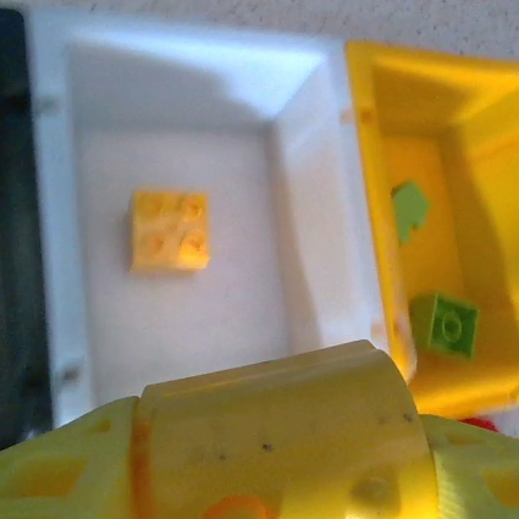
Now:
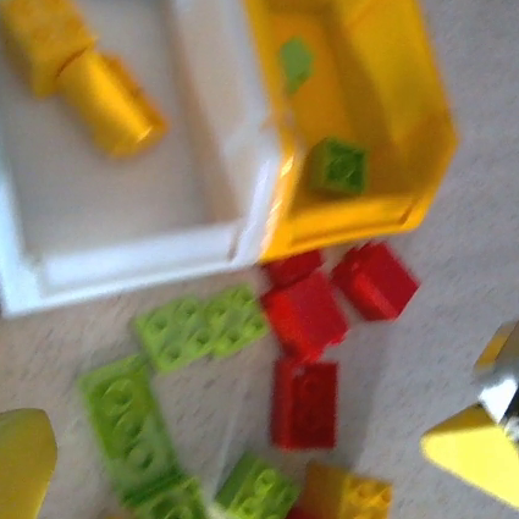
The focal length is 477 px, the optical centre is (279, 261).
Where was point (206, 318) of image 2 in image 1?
hidden
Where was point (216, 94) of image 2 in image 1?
[321, 267]
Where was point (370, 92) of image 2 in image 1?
[489, 238]
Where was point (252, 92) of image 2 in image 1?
[364, 290]
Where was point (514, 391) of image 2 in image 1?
out of view
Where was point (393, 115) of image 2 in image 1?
[515, 273]
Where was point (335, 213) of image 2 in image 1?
[438, 397]
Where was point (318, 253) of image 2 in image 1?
hidden
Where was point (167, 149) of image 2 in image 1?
[260, 300]
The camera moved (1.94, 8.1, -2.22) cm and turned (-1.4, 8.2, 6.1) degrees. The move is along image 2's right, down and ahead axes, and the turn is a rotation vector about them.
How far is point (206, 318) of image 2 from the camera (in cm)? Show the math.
Same point in image 1: hidden, so can't triangulate
Depth ≈ 24.6 cm
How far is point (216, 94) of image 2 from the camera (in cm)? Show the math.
Same point in image 1: (321, 267)
Lens distortion: small
Without the rotation = (321, 267) rotated by (1.4, -8.2, -6.1) degrees = (253, 254)
Disparity in y = 254 − 94 = 160 px
Pixels from centre = 254 − 261 = -7 px
Depth = (focal length × move down − pixels from centre × move ahead) / disparity = (477 × 8.1 − (-7) × (-2.22)) / 160 = (3863.7 − 15.54) / 160 = 3848.16 / 160 = 24.1 cm
